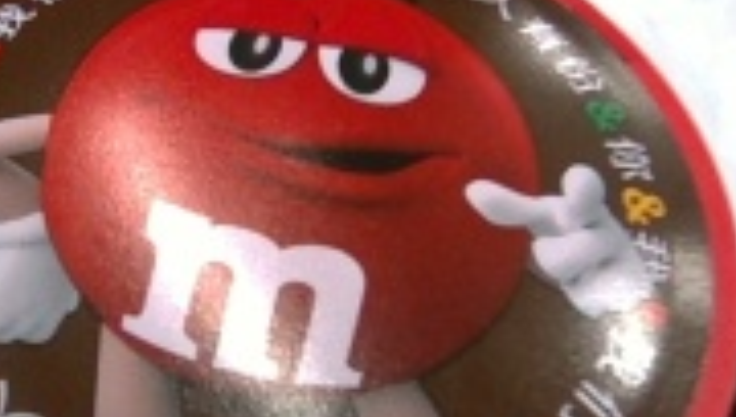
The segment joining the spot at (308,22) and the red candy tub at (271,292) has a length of 3 centimeters.
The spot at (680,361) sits 7 centimeters from the camera.
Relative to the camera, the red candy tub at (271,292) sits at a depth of 6 centimeters.
